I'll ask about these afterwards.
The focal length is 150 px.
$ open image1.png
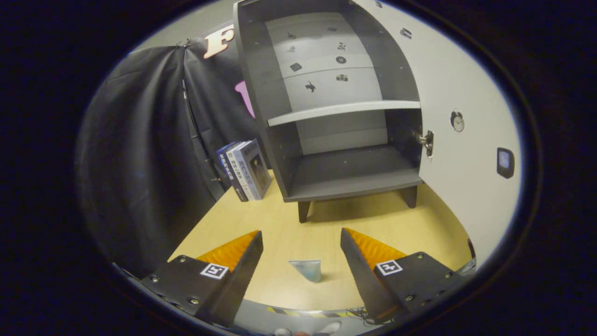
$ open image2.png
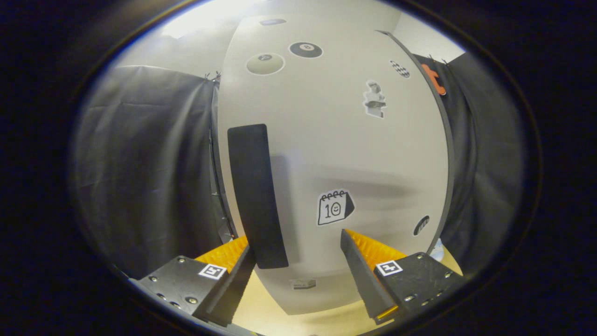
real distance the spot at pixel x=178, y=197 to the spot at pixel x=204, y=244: 14 inches
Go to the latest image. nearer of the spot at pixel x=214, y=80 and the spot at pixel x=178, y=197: the spot at pixel x=178, y=197
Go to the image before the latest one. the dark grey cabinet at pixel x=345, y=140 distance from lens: 22 inches
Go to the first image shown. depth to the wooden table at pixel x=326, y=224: 15 inches
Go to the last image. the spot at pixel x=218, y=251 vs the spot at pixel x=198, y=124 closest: the spot at pixel x=218, y=251
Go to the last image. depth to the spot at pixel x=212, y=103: 29 inches
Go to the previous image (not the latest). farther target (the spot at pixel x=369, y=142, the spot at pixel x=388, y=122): the spot at pixel x=369, y=142
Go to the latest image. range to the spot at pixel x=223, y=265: 3 inches
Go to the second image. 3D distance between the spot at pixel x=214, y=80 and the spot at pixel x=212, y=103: 9 inches
